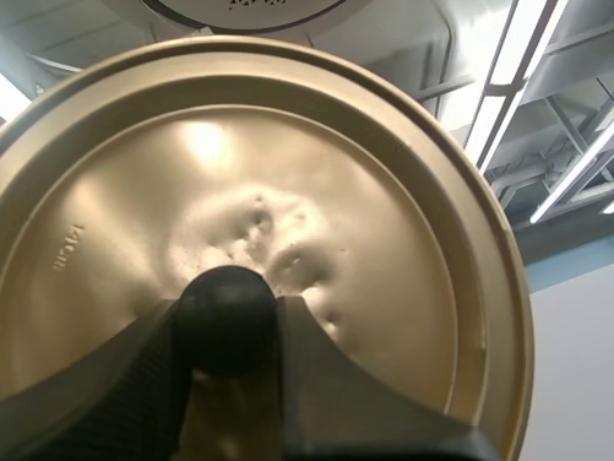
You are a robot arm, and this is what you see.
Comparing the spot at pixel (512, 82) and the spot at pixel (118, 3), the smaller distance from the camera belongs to the spot at pixel (118, 3).
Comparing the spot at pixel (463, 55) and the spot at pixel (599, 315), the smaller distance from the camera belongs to the spot at pixel (599, 315).
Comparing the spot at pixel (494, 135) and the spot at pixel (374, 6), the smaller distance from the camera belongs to the spot at pixel (374, 6).
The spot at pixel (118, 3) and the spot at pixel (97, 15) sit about 105 cm from each other.
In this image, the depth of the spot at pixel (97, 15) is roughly 204 cm.
